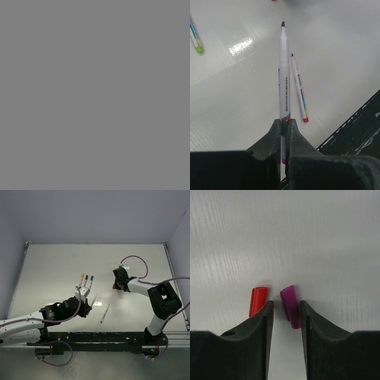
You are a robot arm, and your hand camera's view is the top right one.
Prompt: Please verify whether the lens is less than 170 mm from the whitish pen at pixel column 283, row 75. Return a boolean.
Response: True

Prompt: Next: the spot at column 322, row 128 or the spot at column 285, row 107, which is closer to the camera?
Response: spot at column 285, row 107

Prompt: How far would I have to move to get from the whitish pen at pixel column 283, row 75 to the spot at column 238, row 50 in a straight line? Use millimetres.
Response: 180

